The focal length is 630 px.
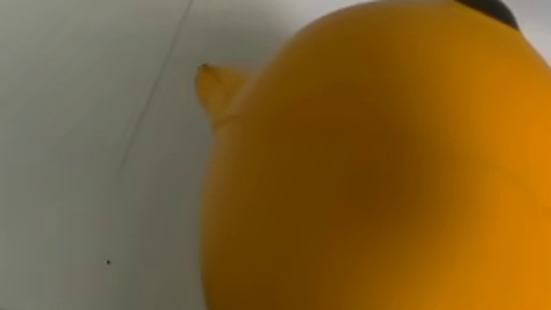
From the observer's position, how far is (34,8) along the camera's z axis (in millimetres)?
219

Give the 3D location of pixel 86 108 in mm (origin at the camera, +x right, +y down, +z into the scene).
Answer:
(-58, -15, 204)

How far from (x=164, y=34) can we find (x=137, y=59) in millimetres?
13

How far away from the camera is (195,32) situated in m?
0.212

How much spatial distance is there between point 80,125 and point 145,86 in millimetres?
23

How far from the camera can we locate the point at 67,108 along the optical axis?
204 millimetres

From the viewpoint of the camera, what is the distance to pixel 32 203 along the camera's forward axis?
192 mm

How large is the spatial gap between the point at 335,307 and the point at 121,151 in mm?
140

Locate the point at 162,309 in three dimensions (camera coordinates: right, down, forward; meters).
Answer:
(-0.030, 0.042, 0.178)

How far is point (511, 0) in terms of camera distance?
8.34 inches

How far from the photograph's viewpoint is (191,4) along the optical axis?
217 millimetres

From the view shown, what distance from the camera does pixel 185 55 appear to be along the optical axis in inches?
8.23

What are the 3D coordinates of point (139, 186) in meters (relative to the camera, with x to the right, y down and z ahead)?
(-0.040, 0.009, 0.193)

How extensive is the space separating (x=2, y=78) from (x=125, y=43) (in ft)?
0.129

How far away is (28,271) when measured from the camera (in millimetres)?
184

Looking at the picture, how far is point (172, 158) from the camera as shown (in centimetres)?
19.5
